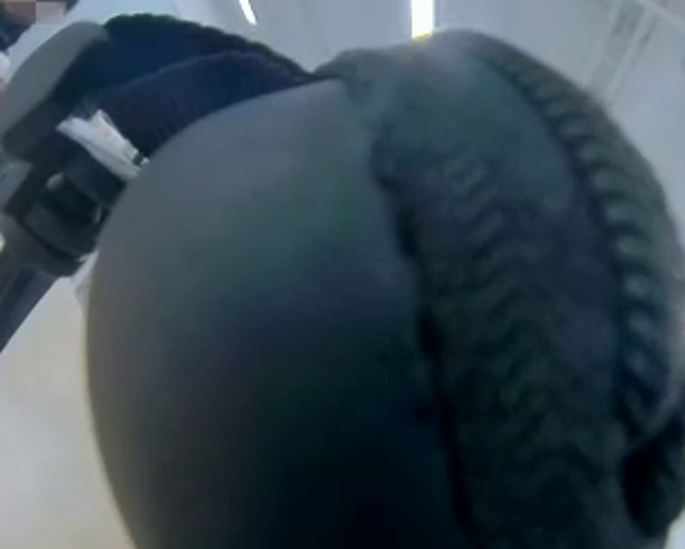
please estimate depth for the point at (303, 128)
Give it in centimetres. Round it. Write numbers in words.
Seven centimetres
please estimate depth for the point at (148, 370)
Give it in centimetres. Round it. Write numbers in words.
Six centimetres
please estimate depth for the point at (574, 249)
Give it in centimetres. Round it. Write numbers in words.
Five centimetres
